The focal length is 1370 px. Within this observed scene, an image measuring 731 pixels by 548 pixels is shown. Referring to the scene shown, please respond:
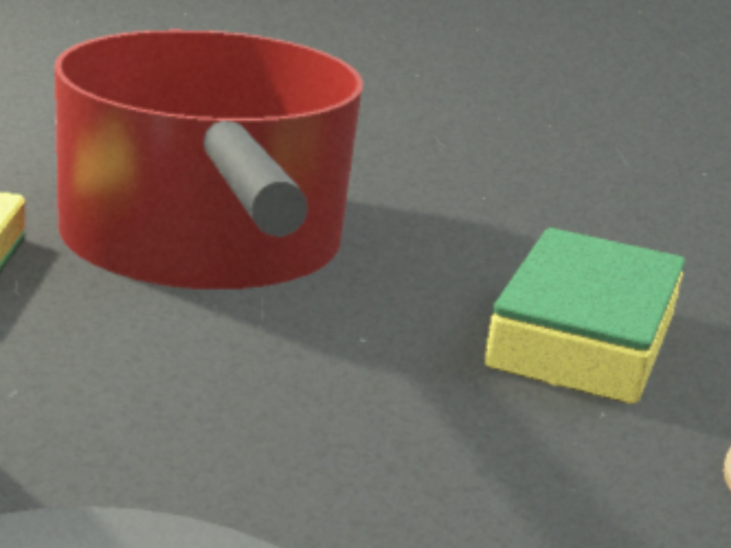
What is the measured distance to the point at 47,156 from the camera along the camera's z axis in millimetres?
880

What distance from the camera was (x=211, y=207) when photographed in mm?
703

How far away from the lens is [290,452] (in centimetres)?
58.6

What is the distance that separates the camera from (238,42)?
2.739ft

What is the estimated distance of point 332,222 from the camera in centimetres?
76.0

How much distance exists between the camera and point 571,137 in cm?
102.4

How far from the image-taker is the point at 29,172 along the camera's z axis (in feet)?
2.796

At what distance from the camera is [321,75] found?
2.674 ft

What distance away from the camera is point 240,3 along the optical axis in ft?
4.269
